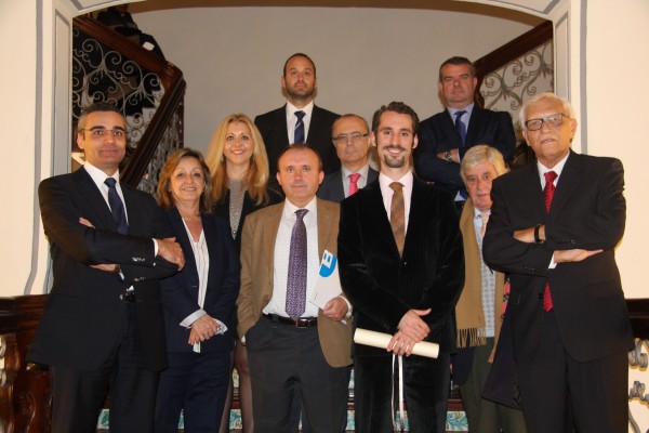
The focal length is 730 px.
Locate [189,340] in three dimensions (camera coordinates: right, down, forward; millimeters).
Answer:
(-676, 622, 3674)

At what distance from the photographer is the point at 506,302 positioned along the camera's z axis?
362cm

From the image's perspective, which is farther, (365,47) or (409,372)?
(365,47)

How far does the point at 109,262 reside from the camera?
321 centimetres

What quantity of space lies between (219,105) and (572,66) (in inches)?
209

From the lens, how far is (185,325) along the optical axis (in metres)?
3.71

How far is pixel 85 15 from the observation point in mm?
6391

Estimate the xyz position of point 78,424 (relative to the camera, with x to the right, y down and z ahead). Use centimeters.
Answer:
(-106, 90, 315)

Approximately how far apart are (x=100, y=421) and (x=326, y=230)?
2096 mm

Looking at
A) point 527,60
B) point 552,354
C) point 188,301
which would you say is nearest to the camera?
point 552,354

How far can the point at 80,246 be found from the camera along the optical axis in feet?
10.4

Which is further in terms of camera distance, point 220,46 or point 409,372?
point 220,46

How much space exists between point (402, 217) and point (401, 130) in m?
0.42

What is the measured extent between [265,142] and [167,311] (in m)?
1.84

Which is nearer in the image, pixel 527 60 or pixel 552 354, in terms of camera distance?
pixel 552 354

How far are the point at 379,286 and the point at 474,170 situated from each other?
978 millimetres

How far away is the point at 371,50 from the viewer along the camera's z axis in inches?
346

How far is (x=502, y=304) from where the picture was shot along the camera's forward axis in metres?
3.64

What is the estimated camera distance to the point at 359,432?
323cm

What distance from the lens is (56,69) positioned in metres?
4.25

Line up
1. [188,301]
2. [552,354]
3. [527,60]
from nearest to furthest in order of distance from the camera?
[552,354]
[188,301]
[527,60]

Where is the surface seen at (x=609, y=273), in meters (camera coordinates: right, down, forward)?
(1.21, 0.24, 3.11)

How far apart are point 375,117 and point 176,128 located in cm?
382
